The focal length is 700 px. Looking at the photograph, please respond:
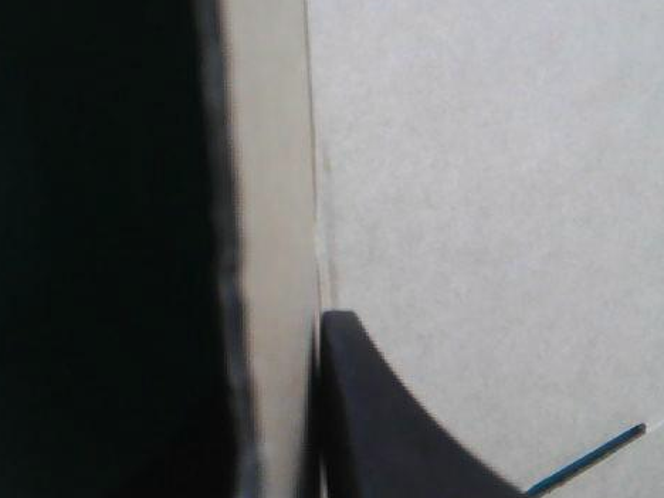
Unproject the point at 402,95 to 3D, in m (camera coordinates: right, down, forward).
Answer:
(0.016, -0.034, 0.155)

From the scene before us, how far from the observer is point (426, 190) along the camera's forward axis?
16.5 cm

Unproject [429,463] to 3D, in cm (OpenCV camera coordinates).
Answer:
(1.0, 2.2, 7.6)

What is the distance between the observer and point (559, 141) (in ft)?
0.623

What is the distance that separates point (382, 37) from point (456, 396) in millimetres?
94

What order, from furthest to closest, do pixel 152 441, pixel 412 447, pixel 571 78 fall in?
pixel 571 78 → pixel 152 441 → pixel 412 447

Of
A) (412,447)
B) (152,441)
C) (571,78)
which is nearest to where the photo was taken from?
(412,447)

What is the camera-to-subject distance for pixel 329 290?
15.6 centimetres

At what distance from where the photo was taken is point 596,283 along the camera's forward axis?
21.0cm

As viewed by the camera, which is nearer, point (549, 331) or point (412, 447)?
point (412, 447)

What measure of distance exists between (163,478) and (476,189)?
0.394 feet

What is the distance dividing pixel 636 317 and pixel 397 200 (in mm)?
105

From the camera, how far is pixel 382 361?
0.100m

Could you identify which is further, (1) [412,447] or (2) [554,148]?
(2) [554,148]

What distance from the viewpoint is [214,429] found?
0.274 ft

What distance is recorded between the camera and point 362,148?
152mm

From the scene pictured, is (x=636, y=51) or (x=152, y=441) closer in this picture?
(x=152, y=441)

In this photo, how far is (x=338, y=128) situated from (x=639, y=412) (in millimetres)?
151

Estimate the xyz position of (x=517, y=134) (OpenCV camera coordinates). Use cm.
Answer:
(4.7, -2.9, 17.9)

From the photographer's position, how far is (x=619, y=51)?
0.648 feet

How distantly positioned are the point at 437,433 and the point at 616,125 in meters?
0.151

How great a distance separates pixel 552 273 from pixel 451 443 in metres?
0.127

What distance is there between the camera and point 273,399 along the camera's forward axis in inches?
3.69
